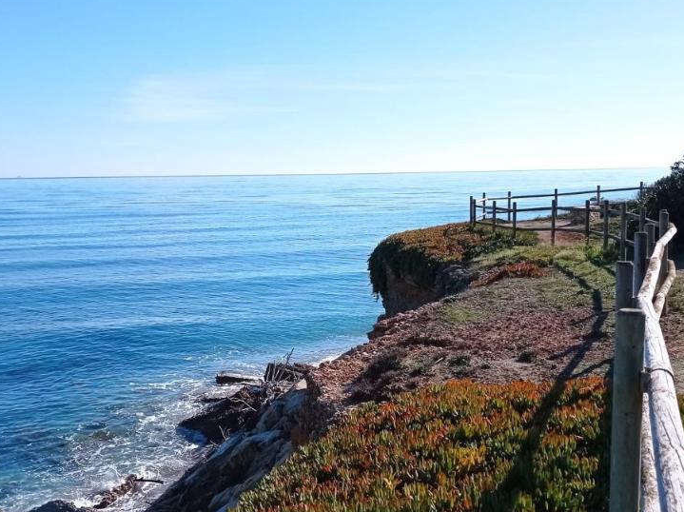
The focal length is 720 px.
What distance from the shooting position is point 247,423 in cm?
2062

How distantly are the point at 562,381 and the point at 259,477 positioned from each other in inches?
200

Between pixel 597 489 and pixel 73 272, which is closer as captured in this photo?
pixel 597 489

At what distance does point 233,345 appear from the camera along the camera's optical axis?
1271 inches

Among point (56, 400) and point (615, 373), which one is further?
point (56, 400)

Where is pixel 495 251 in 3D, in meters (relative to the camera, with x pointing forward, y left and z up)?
(23.10, -4.92, 0.12)

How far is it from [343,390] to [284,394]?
5858 millimetres

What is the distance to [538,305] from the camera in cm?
1495

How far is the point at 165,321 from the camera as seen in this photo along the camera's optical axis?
37149 mm

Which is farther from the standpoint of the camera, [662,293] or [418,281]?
[418,281]

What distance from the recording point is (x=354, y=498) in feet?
18.2

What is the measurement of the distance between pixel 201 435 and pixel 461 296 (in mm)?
9319

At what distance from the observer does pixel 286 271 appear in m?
54.5

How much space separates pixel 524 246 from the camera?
2315cm

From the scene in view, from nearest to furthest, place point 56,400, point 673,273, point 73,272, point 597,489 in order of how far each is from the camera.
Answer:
point 597,489 → point 673,273 → point 56,400 → point 73,272

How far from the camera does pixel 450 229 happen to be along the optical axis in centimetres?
2905

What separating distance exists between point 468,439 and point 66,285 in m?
46.7

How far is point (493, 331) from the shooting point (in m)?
13.2

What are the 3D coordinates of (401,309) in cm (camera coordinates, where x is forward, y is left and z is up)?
(2628, -219, -198)

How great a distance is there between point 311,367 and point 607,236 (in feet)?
30.8

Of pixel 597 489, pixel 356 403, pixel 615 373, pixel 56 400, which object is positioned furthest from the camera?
pixel 56 400

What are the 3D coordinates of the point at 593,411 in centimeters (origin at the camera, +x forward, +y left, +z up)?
(685, -240, -149)

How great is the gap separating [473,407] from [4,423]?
741 inches
